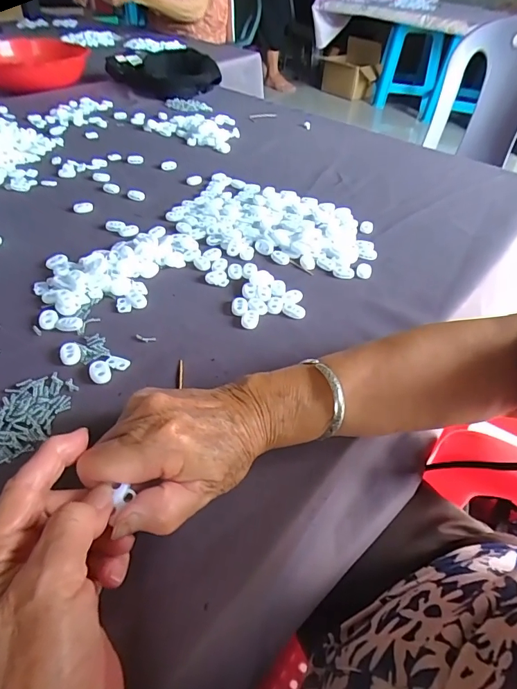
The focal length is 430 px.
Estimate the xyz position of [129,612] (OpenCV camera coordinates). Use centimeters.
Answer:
(-6.6, 13.8, 22.4)

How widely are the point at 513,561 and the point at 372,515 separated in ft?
0.325

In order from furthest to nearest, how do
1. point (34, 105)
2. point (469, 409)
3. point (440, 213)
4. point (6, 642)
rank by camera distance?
1. point (34, 105)
2. point (440, 213)
3. point (469, 409)
4. point (6, 642)

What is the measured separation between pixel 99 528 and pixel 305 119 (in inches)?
32.25

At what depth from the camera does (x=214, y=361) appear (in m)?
0.369

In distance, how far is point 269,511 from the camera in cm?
27.6

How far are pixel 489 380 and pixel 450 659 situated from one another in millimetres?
173

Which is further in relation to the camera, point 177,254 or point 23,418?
point 177,254

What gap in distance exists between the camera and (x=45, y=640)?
155 mm

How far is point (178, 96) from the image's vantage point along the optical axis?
2.795 ft

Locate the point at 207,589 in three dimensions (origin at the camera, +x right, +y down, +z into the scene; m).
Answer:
(-0.028, 0.137, 0.242)

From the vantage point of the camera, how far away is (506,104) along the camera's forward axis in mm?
1214

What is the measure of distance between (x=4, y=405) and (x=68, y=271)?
0.527 ft

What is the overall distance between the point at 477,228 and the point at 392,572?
17.35 inches

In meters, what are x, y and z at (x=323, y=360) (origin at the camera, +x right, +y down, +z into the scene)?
(0.047, 0.012, 0.312)

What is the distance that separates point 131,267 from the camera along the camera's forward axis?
44.1 centimetres

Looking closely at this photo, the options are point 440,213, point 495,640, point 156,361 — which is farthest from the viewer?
point 440,213

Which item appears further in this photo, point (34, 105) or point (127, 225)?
point (34, 105)

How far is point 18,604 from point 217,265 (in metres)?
0.351

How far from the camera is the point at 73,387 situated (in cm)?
33.5

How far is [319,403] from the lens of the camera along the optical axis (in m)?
0.289

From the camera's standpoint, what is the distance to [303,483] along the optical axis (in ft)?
0.961

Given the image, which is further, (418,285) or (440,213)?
(440,213)
